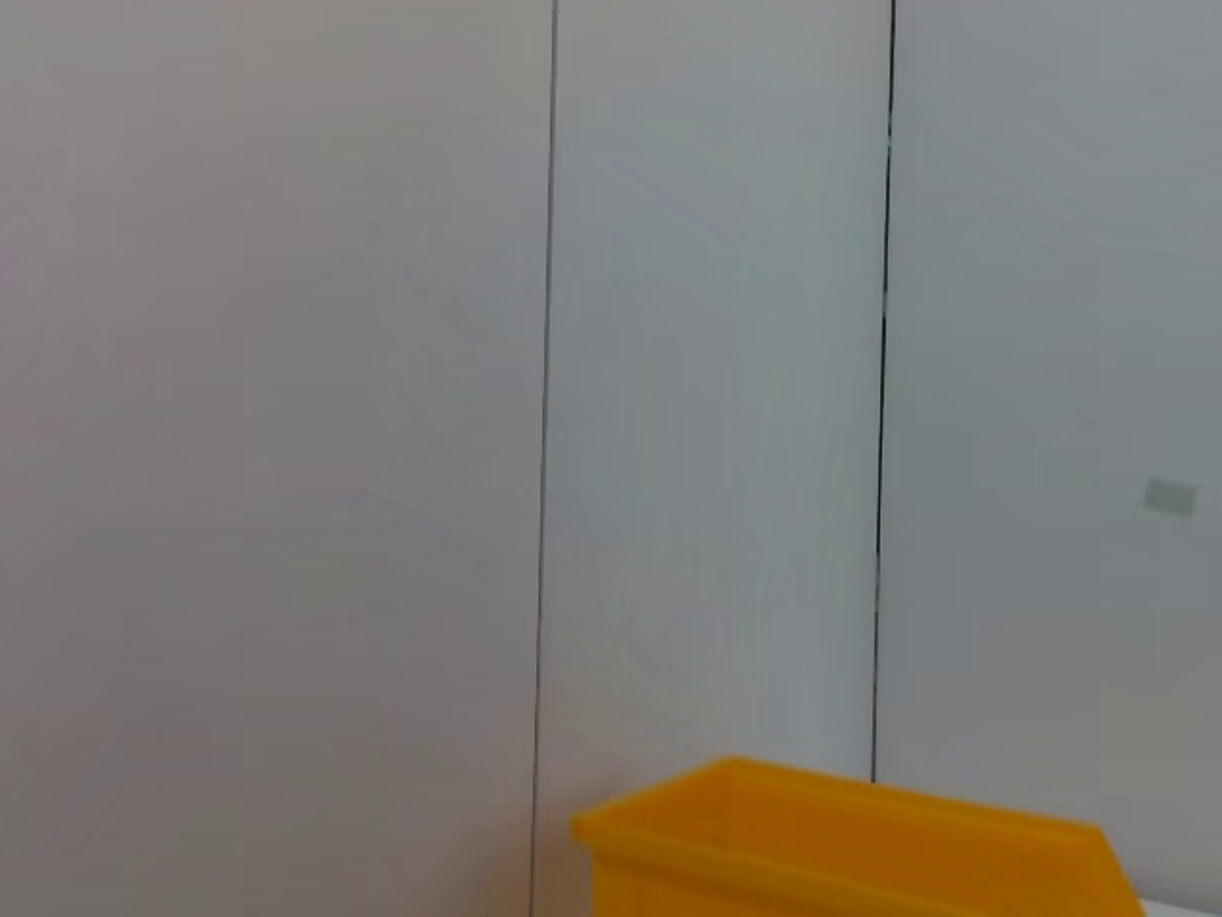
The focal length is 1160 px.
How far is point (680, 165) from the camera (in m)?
0.650
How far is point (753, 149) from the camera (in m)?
0.717
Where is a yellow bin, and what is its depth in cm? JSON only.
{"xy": [841, 841], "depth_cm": 54.7}
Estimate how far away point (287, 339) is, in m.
0.439
